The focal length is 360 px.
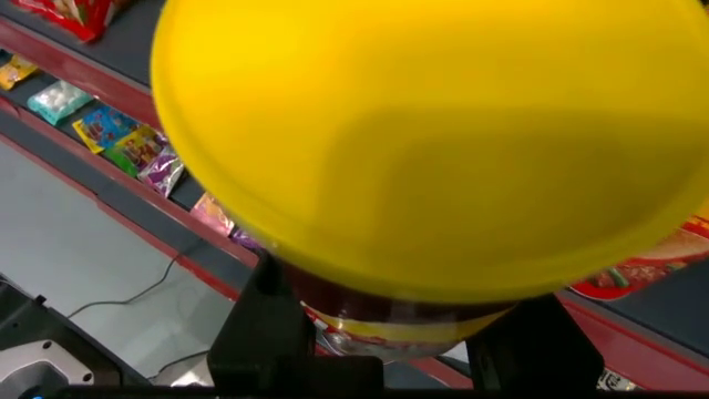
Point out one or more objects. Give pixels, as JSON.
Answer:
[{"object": "yellow lid", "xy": [431, 132]}]

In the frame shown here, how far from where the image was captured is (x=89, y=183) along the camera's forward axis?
51.38 inches

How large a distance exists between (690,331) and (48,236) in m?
1.685

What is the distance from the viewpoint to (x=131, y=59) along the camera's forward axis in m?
0.423

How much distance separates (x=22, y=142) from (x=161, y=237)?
77.5 centimetres

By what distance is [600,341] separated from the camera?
0.864 feet

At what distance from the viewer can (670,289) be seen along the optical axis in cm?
26.1

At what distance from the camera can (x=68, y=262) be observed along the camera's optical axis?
1265mm

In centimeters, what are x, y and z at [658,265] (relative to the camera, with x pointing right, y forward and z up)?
(17.1, 20.5, -3.7)

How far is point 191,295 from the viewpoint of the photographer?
3.892 ft

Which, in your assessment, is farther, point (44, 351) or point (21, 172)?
point (21, 172)

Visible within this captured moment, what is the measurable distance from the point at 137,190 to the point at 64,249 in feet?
2.242

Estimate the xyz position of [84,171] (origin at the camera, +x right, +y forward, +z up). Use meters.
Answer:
(-0.974, 1.333, 0.105)

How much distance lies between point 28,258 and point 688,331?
170.1 centimetres

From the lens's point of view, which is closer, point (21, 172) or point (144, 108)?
point (144, 108)

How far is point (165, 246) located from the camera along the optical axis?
3.883ft

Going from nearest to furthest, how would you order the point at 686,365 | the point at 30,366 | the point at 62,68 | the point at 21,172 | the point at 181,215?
the point at 686,365 → the point at 30,366 → the point at 62,68 → the point at 181,215 → the point at 21,172

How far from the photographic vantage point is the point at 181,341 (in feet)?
3.703
